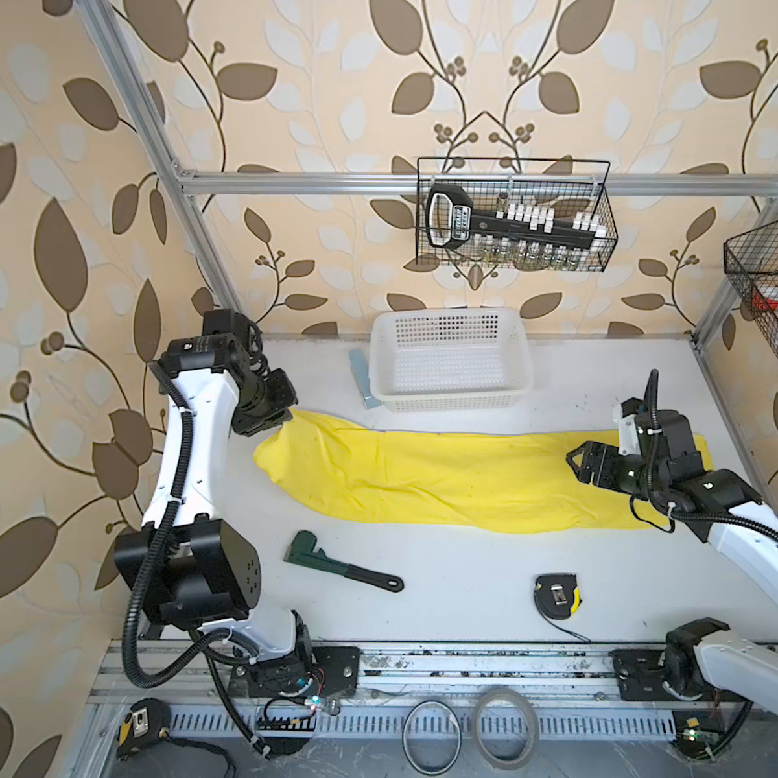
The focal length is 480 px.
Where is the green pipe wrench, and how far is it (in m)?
(304, 550), 0.867 m
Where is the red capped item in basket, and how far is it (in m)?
(768, 297), 0.826 m
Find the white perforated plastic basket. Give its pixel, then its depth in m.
(419, 359), 1.190 m
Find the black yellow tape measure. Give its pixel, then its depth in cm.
(558, 597), 80.4 cm
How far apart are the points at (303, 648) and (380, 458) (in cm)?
38.7
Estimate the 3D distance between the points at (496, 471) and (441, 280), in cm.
47.2
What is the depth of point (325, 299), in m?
1.178
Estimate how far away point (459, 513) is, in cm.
90.0
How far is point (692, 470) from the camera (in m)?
0.613
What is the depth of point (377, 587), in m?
0.842
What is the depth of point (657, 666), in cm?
75.6
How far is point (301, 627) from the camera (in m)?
0.695
